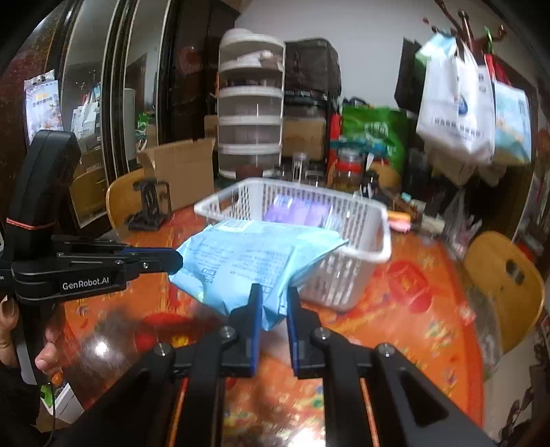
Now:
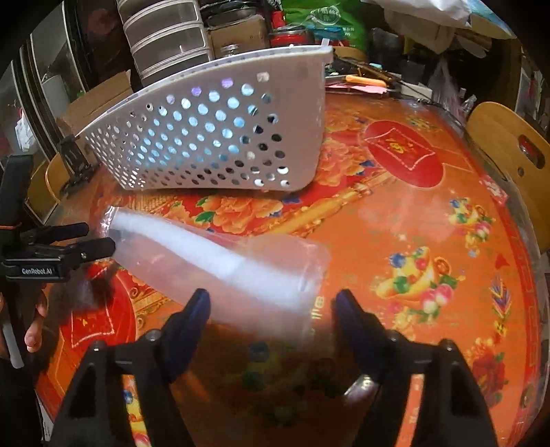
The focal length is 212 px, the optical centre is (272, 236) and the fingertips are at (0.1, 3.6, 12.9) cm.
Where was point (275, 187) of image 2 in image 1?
[334, 305]
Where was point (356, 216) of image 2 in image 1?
[374, 328]
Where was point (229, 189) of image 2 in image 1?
[306, 300]
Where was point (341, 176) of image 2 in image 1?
[369, 303]
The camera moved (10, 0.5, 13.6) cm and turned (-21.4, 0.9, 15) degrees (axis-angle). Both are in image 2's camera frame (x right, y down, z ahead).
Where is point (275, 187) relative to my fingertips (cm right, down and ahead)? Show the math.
Same point in image 1: (334, 305)
Lens distortion: too large to triangulate
Depth ≈ 18.0 cm
Right of the camera = (x - centre x) · depth / focal length = (275 - 272) · 18.0 / 212 = 0.3 cm
Down from the camera = (y - centre y) · depth / focal length = (187 - 236) · 18.0 / 212 = -4.2 cm
Offset = (right, down, depth) - fingertips = (0.3, -4.2, 18.0) - (0.1, 3.6, 12.9) = (0.2, -7.8, 5.1) cm
If I closed now, would that point be between the fingertips? no
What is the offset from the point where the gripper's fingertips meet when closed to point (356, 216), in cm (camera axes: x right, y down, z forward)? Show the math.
Same point in image 1: (374, 328)
Lens distortion: too large to triangulate
Depth ≈ 16.8 cm
Right of the camera ≈ 7.1 cm
Down from the camera ≈ -1.7 cm
Offset = (right, down, depth) - fingertips = (7.1, -1.7, 16.8) - (0.1, 3.6, 12.9) = (7.0, -5.3, 3.9) cm
If I closed now, would that point be between the fingertips? no
